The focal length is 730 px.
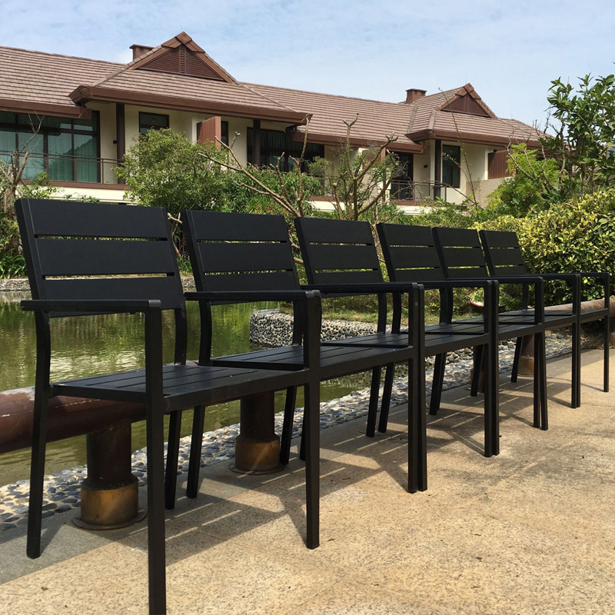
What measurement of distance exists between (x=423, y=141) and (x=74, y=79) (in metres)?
13.5

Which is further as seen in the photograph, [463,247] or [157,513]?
[463,247]

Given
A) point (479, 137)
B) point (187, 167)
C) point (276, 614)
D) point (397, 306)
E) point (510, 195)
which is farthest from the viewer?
point (479, 137)

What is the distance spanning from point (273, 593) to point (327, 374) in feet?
2.46

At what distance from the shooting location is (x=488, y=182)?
2998 centimetres

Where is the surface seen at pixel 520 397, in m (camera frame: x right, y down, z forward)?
(1.36, 0.57, 4.66)

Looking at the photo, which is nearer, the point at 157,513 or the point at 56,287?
the point at 157,513

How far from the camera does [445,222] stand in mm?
17719

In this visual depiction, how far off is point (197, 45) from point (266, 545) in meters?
25.3

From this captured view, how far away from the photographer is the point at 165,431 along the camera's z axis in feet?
16.0

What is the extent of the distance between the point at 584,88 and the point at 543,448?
787 centimetres

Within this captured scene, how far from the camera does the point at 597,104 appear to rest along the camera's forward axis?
32.3 feet

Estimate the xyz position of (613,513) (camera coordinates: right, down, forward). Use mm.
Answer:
(1077, 723, 2566)

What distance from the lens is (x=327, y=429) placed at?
3857 mm

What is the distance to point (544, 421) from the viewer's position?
3758 mm

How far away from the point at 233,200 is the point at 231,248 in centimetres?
1816

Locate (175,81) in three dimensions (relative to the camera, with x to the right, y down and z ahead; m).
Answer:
(-4.38, -7.49, 24.23)

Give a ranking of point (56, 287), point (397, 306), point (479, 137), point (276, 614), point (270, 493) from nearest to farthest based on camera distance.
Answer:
point (276, 614), point (56, 287), point (270, 493), point (397, 306), point (479, 137)

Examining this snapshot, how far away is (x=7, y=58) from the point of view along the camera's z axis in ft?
79.0

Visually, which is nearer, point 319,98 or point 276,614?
point 276,614

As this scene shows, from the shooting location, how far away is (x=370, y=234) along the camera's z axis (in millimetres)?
4047

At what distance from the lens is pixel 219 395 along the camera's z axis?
6.57 ft

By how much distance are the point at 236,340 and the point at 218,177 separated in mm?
11949
